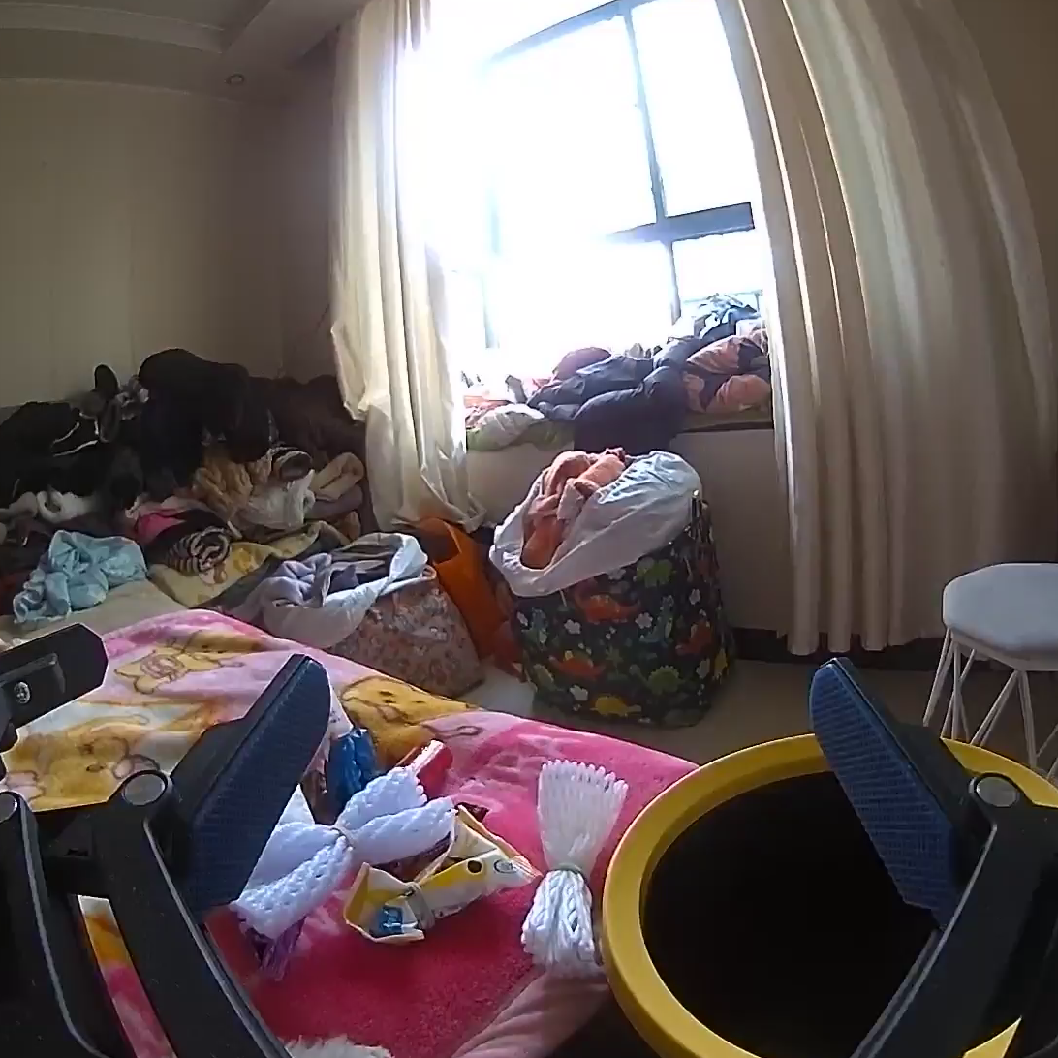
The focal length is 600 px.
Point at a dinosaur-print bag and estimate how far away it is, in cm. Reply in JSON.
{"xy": [636, 642], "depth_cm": 124.2}
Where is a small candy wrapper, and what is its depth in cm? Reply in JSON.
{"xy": [388, 910], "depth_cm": 23.6}
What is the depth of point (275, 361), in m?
2.514
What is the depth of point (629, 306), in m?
2.339
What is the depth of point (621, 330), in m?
2.349
